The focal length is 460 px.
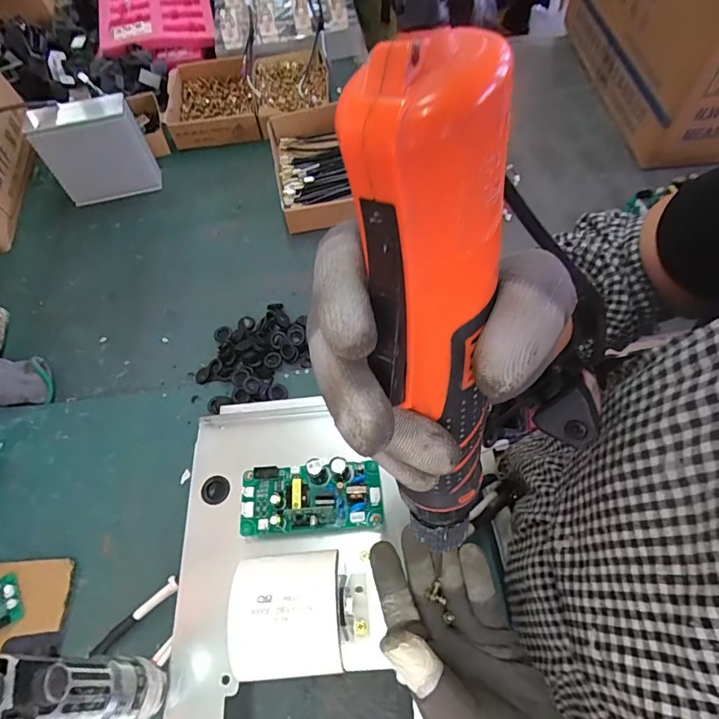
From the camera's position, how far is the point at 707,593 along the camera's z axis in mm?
201

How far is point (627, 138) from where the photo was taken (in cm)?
83.3

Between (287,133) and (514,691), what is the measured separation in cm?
92.9

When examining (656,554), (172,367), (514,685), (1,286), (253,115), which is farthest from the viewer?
(253,115)

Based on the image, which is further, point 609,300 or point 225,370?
point 225,370

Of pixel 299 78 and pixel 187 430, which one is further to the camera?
pixel 299 78

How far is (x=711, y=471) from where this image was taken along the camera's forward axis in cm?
21.3

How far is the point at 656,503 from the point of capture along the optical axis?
237mm

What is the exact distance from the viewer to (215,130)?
2.875 feet

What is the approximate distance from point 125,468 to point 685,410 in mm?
599

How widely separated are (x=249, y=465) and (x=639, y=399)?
0.317m

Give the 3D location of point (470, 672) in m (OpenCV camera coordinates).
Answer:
(0.065, 0.184, 0.268)

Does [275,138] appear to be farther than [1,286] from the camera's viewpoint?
Yes

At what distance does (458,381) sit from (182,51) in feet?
3.925

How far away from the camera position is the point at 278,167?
0.833 meters

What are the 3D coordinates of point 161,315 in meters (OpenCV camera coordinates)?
(-0.309, -0.069, 0.713)

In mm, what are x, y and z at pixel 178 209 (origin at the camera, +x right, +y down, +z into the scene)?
(-322, -267, 815)

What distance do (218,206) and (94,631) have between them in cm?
65.3

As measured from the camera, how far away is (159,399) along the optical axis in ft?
2.079

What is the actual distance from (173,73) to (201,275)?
0.536 m

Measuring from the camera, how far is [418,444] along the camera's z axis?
16.2 centimetres

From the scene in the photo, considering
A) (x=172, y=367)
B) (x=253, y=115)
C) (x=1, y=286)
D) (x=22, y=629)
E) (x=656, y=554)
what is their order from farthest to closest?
(x=253, y=115), (x=1, y=286), (x=172, y=367), (x=22, y=629), (x=656, y=554)

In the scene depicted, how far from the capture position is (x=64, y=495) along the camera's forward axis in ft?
1.890
